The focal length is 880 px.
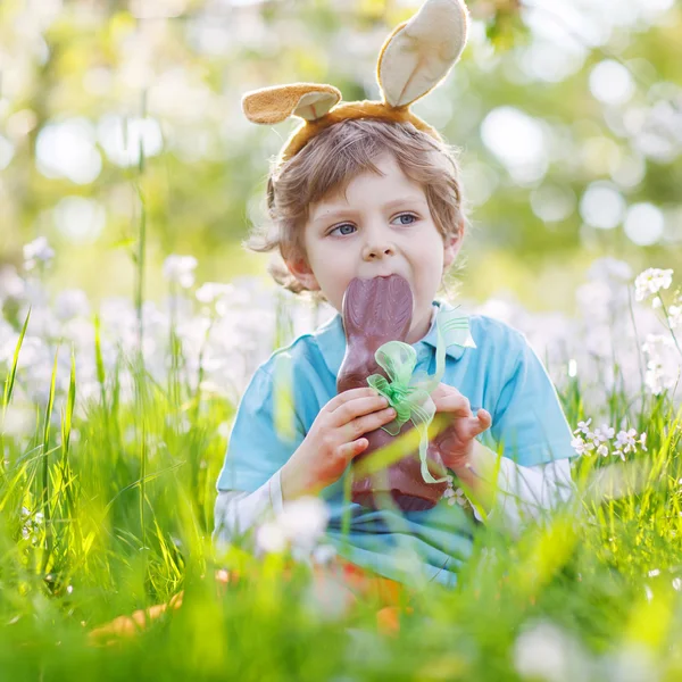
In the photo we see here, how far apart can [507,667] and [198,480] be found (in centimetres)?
176

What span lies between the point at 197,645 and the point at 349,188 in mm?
1396

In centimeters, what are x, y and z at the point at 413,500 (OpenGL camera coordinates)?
(16, -36, -199)

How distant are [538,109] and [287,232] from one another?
18680 mm

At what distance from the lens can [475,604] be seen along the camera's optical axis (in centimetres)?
135

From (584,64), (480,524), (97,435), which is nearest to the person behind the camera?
(480,524)

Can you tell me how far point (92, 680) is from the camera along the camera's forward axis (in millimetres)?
1167

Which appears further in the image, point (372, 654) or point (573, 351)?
point (573, 351)

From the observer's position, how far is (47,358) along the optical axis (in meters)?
3.39

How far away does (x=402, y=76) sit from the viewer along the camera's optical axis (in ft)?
7.95

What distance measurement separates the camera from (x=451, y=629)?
3.94 feet

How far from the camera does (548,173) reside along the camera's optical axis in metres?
20.1

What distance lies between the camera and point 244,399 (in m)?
2.46

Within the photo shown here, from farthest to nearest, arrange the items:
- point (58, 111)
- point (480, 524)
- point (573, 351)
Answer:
1. point (58, 111)
2. point (573, 351)
3. point (480, 524)

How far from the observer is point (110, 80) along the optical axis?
972cm

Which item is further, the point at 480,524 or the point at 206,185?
the point at 206,185

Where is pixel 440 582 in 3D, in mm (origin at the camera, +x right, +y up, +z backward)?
(219, -532, -1949)

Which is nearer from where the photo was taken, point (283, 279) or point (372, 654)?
point (372, 654)

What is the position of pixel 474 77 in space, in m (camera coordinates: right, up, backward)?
(3.10, 6.11, -20.53)

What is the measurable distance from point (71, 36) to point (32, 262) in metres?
7.09

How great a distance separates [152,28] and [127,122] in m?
5.34

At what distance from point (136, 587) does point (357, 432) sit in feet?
1.96

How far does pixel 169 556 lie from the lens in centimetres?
203
